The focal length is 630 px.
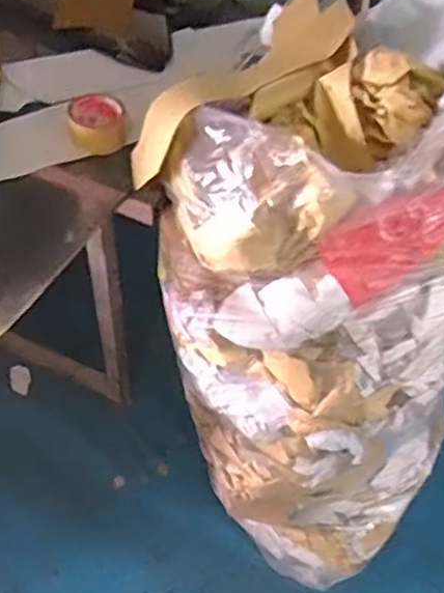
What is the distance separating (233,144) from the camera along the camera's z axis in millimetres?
841

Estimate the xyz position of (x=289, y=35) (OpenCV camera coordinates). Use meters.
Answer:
(0.103, -0.391, 1.061)

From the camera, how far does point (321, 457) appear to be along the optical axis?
3.466 feet

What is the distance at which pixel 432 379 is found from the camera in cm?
101.2

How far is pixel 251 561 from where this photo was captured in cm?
122.5

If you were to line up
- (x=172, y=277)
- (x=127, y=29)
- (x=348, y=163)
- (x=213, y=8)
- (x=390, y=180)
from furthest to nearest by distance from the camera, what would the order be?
(x=213, y=8), (x=127, y=29), (x=172, y=277), (x=348, y=163), (x=390, y=180)

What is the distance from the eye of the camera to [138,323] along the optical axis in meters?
1.382

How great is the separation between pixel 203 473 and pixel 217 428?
0.812 feet

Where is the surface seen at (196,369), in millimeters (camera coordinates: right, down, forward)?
(-43, 127, 1063)

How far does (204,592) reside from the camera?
117.8 centimetres

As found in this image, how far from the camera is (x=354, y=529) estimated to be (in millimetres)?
1190

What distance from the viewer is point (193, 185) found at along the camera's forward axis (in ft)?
2.908

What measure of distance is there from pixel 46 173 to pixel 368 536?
87.8 cm

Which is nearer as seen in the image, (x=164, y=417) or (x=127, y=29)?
(x=127, y=29)

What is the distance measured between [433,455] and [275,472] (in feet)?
1.222

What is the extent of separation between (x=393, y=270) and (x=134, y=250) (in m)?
0.580

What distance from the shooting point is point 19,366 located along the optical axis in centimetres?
147.1

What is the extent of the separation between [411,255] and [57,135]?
0.556 m

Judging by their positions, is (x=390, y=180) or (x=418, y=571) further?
(x=418, y=571)

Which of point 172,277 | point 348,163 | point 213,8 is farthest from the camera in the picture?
point 213,8

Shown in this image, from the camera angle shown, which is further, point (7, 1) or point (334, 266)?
point (7, 1)

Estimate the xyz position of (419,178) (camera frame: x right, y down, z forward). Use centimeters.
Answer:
(24.0, -13.7, 81.1)

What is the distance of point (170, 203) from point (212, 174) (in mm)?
122
